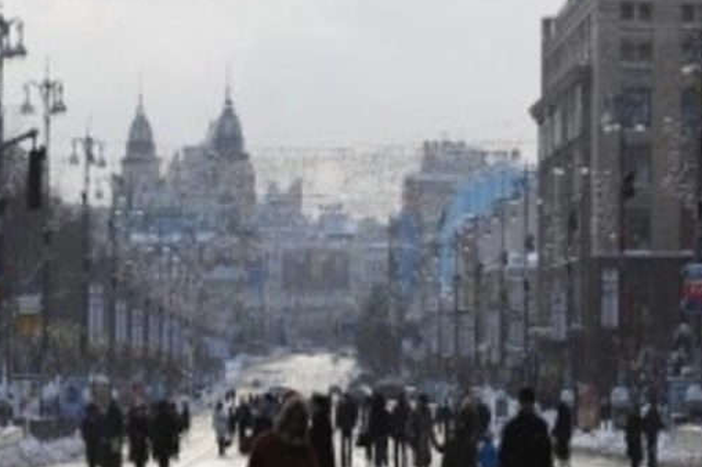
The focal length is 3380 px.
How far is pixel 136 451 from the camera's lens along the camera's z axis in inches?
2767

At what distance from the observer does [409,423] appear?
233ft

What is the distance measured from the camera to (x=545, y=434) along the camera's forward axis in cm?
3204

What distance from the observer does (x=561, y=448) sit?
2781 inches

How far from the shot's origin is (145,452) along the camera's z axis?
7196cm
